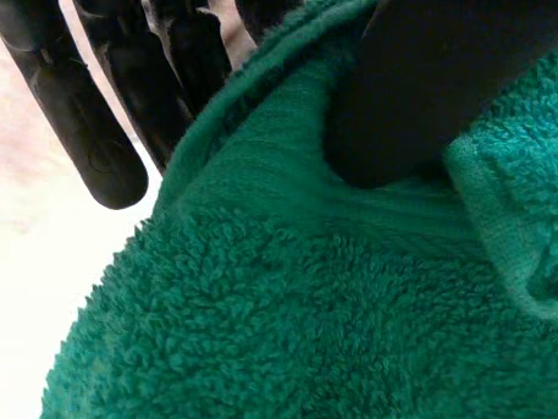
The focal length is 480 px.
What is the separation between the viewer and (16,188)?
0.684 meters

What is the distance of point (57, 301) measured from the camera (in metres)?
0.404

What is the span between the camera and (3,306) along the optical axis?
18.53 inches

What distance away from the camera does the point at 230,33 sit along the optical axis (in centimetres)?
50.8

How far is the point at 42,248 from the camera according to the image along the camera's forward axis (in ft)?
1.902
